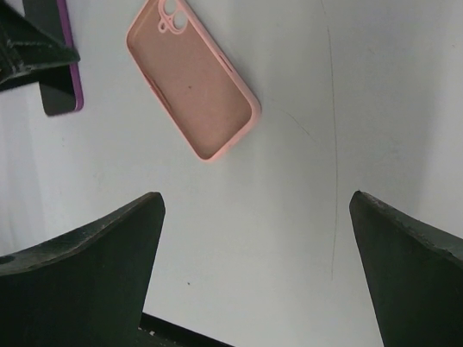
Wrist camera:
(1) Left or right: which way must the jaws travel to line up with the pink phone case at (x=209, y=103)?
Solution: Left, as far as I can tell.
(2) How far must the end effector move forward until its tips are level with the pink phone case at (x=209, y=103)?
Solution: The pink phone case at (x=209, y=103) is 0.146m ahead.
